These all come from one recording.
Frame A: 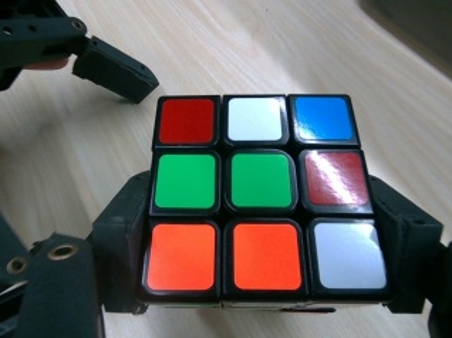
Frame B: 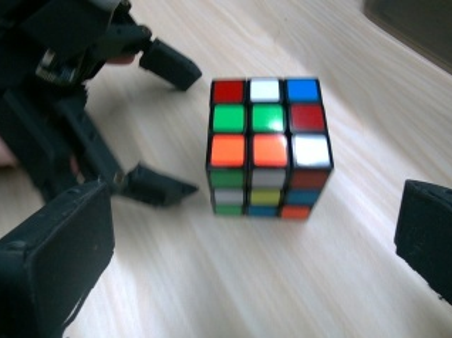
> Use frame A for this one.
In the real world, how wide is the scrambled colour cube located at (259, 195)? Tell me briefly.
The estimated width of the scrambled colour cube located at (259, 195) is 5.0 cm.
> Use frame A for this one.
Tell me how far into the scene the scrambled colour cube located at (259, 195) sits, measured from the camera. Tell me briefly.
The range from the camera to the scrambled colour cube located at (259, 195) is 6.9 cm.
